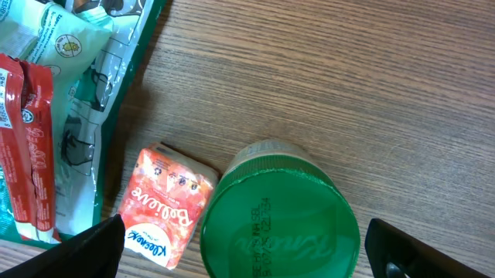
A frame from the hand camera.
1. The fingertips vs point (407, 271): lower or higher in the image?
Higher
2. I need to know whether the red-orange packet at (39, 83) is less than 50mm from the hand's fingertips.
No
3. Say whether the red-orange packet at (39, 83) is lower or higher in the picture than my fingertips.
Higher
